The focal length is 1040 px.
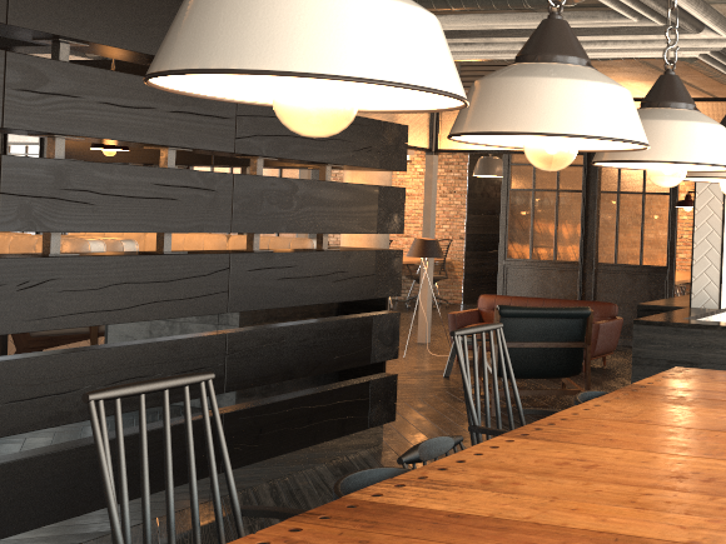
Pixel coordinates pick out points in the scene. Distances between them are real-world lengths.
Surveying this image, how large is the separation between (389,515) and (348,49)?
1.37 meters

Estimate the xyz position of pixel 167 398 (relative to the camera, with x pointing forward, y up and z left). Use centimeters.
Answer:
(259, -28, 41)

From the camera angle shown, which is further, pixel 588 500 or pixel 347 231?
pixel 347 231

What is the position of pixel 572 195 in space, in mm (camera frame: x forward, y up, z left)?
(12034, 878, -2374)

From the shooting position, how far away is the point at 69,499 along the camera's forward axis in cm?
480

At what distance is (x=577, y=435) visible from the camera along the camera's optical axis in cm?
303

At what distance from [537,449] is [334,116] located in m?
1.80

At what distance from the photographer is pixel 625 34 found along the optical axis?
22.4 feet

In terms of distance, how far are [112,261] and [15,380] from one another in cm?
61

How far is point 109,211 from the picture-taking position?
4849 mm

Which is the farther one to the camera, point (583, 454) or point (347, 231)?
point (347, 231)

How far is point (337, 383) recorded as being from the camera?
20.7 feet

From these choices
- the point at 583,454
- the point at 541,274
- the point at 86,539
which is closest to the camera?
the point at 583,454

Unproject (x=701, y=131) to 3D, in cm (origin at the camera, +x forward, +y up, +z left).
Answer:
(225, 32, -74)

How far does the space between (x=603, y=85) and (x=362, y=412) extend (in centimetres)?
487

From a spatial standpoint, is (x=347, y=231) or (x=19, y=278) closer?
(x=19, y=278)

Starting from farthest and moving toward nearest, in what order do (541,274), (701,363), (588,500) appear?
(541,274) → (701,363) → (588,500)

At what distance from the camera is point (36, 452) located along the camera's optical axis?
4.72 metres

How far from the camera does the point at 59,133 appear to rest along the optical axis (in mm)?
4620

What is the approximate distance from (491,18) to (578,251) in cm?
549

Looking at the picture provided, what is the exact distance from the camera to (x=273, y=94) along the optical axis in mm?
1288

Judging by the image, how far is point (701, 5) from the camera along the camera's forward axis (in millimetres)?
5891

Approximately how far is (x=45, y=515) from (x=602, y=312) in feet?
20.8
